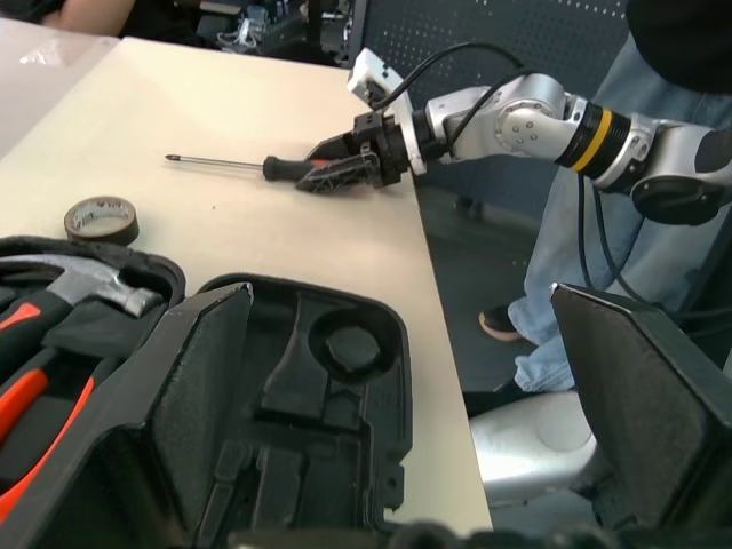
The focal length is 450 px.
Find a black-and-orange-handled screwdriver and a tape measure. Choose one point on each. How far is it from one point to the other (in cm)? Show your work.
Black-and-orange-handled screwdriver: pixel (276, 168), depth ≈ 44.2 cm
Tape measure: pixel (100, 217), depth ≈ 35.3 cm
Gap in the image plane ≈ 13.5 cm
Depth gap = 44.2 - 35.3 = 8.9 cm
Total distance = √(gap in the image plane² + depth gap²) = √(13.5² + 8.9²) = 16.2 cm
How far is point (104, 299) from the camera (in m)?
0.286
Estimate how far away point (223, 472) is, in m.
0.218
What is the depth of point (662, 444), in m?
0.067
